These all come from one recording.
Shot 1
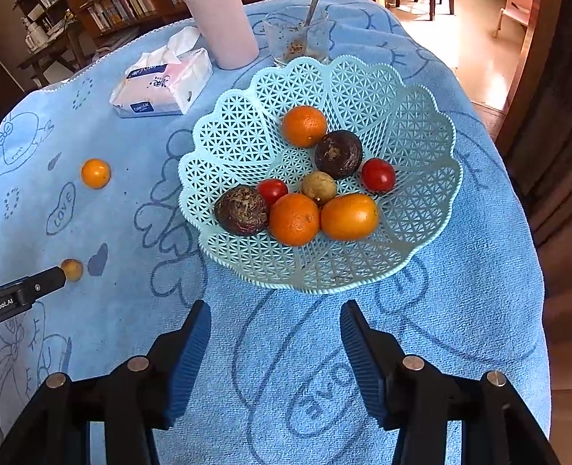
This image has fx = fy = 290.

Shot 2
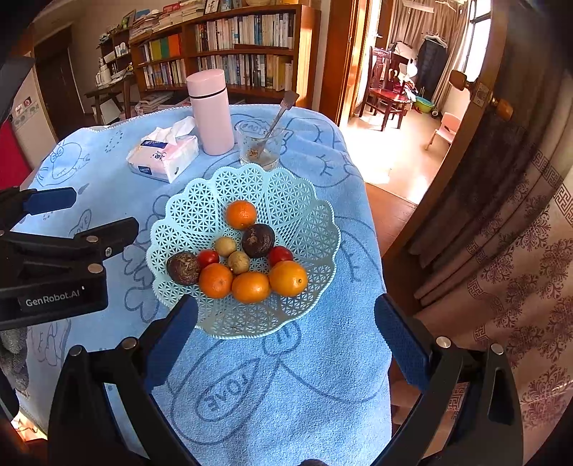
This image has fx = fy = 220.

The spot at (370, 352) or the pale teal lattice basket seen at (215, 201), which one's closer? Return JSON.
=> {"answer": "spot at (370, 352)"}
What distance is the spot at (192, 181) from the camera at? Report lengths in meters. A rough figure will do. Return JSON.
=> {"answer_m": 0.27}
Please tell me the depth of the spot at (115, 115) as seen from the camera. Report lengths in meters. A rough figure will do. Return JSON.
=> {"answer_m": 2.01}
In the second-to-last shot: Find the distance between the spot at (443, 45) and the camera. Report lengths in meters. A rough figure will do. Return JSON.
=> {"answer_m": 1.49}
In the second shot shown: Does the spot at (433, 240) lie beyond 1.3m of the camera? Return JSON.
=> {"answer": false}
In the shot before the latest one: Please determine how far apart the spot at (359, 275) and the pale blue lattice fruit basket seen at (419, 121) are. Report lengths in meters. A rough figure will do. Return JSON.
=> {"answer_m": 0.14}
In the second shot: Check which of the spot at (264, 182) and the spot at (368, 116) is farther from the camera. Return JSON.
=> {"answer": "spot at (368, 116)"}
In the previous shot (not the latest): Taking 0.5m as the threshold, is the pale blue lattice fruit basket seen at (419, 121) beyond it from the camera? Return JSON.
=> {"answer": false}
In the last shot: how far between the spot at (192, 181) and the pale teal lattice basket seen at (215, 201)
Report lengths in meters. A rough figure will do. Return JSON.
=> {"answer_m": 0.04}
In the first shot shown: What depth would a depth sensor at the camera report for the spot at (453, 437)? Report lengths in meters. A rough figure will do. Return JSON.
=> {"answer_m": 0.14}
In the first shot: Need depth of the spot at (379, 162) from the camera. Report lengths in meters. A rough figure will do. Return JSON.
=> {"answer_m": 0.22}
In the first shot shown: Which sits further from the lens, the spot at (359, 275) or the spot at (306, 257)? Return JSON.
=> {"answer": "spot at (306, 257)"}
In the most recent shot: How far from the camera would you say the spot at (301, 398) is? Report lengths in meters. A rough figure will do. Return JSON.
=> {"answer_m": 0.17}
